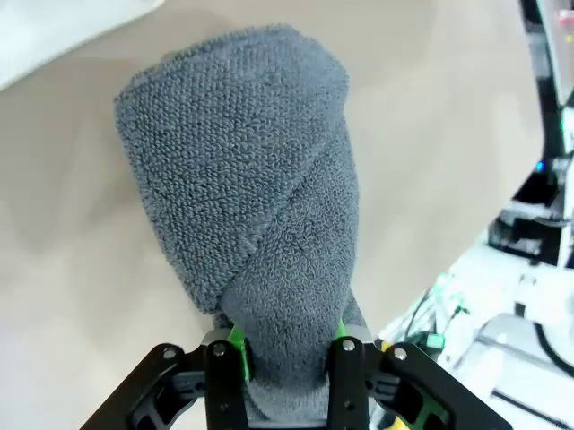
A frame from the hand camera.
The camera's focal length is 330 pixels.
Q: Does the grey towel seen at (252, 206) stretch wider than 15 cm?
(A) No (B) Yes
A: (A) No
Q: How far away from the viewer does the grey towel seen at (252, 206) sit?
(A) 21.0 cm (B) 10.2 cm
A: (B) 10.2 cm
